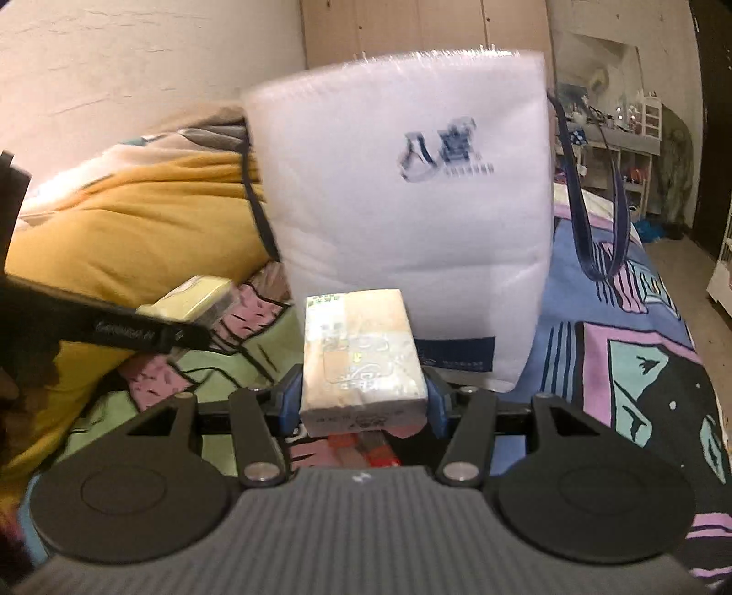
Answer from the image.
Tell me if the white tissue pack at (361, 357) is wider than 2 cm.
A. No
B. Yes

B. Yes

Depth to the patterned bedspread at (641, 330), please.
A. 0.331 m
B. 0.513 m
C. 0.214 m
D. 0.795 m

A. 0.331 m

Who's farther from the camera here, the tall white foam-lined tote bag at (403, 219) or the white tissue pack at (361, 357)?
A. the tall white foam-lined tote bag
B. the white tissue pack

A. the tall white foam-lined tote bag

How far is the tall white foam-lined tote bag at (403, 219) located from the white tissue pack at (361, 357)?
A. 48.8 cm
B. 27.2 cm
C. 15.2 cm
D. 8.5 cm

C. 15.2 cm

